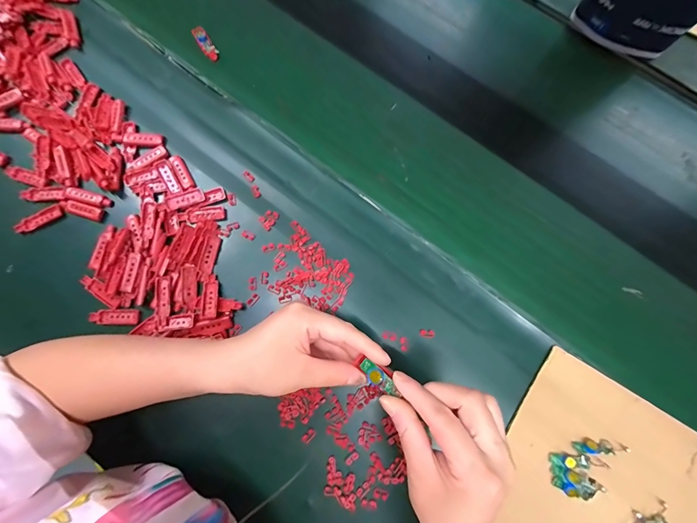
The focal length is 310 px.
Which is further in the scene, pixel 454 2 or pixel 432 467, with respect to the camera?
pixel 454 2

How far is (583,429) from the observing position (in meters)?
0.327

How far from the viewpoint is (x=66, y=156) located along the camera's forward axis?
0.389 m

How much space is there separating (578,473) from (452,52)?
906 millimetres

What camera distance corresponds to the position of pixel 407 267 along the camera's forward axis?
0.376m

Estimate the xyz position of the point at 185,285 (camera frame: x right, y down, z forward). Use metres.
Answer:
(-0.185, 0.028, 0.356)

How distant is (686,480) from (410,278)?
34.0 cm

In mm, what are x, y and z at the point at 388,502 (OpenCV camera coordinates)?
(40, 244, 318)

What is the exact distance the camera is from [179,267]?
0.359 meters

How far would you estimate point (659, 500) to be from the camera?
12.40 inches

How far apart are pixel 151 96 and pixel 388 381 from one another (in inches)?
18.03

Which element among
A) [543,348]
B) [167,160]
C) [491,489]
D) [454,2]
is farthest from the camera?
[454,2]

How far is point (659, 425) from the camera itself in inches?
12.79

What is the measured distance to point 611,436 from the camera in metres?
0.325

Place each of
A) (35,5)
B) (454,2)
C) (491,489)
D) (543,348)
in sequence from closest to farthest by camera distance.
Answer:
(491,489) → (543,348) → (35,5) → (454,2)

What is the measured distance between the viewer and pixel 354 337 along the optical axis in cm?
25.3

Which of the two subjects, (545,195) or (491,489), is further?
(545,195)

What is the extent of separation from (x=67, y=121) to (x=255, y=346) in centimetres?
39.8

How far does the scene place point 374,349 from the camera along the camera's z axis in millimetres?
256

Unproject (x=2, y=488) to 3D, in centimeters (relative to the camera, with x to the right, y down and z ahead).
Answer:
(-21.7, 14.2, 19.7)

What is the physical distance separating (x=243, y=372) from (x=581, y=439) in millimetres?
346

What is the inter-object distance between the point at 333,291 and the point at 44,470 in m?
0.269

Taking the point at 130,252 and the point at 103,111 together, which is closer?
the point at 130,252
